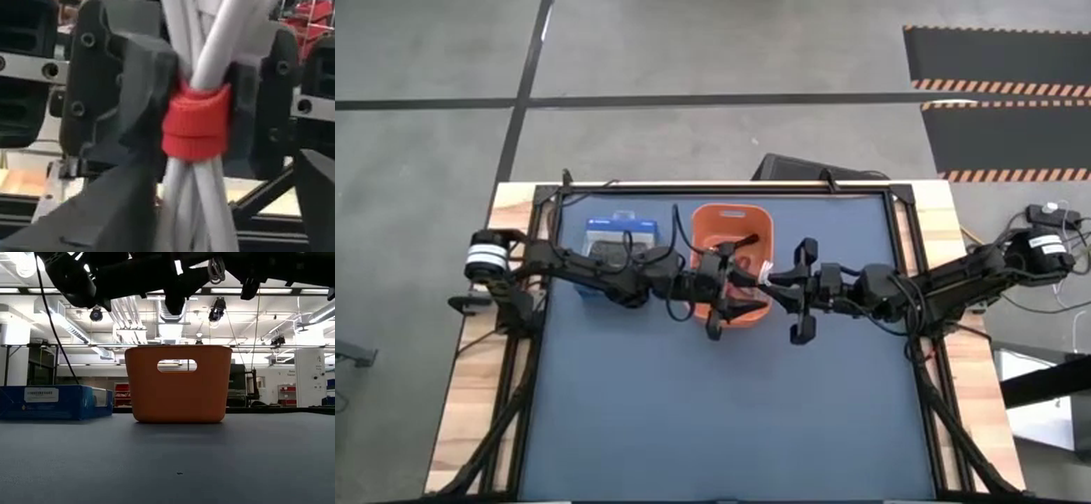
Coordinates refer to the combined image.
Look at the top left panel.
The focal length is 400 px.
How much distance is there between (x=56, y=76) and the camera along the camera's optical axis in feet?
0.531

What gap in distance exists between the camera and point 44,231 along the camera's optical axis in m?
0.064

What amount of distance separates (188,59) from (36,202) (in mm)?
499

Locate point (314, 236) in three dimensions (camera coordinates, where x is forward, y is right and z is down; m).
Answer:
(0.093, 0.034, 0.025)

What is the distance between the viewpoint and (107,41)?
5.53 inches

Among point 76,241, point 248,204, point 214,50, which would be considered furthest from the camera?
point 248,204

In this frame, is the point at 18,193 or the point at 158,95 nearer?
the point at 158,95

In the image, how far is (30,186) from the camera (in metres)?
0.585

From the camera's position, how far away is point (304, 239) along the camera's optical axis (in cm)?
56.2

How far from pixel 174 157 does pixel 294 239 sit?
0.521m

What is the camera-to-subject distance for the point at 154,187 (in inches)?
3.92

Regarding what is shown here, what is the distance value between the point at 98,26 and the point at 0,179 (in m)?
0.508

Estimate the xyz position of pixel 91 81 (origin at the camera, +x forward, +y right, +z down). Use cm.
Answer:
(14.4, -2.7, -1.6)

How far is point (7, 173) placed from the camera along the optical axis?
2.023ft

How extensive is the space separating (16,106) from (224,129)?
0.109m

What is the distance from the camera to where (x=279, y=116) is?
148mm

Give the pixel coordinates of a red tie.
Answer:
(194,121)

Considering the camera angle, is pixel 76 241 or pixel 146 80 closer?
pixel 76 241
